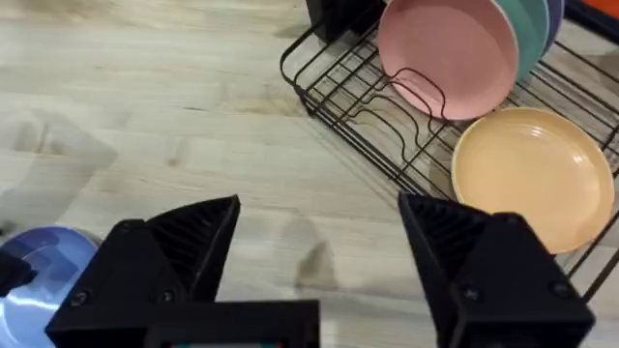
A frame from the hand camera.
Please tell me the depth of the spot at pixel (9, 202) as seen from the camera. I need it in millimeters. Roughly 484 mm.
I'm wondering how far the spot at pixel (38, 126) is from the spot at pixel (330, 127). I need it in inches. About 16.9 in, straight-line.
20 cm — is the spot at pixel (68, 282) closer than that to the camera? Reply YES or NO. NO.
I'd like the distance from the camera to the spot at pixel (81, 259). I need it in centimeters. About 45.1 cm from the camera.
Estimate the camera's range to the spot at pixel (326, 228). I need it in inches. Approximately 17.8 in.
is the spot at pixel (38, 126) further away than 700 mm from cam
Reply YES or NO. NO.
